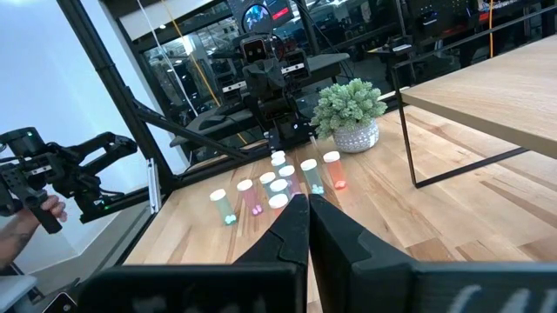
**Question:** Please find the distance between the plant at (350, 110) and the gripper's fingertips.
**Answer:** 449 millimeters

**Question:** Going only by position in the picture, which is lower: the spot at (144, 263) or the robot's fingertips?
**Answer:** the spot at (144, 263)

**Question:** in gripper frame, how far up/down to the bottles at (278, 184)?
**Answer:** down 153 millimeters

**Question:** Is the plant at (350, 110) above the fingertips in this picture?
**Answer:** yes

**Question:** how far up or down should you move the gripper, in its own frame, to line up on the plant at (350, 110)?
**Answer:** down 51 millimeters

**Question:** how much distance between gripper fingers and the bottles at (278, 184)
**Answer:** 362 millimeters

